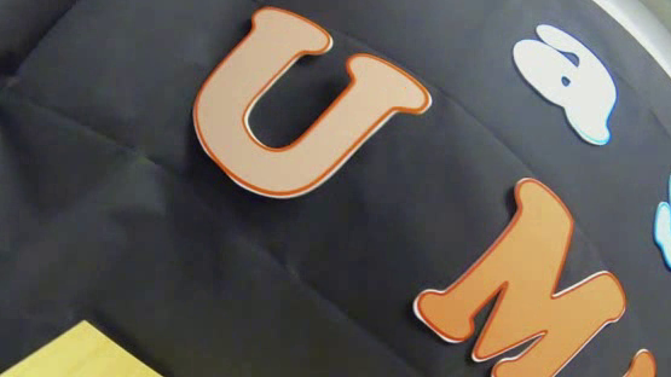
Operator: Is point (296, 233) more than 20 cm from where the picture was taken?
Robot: Yes
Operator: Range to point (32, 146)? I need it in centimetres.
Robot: About 51.1 cm
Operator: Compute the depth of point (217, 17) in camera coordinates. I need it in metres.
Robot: About 0.595 m
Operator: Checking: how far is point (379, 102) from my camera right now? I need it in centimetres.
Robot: About 57.1 cm
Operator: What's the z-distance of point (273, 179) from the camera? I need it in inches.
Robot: About 22.3 in
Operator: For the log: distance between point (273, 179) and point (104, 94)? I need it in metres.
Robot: About 0.324 m
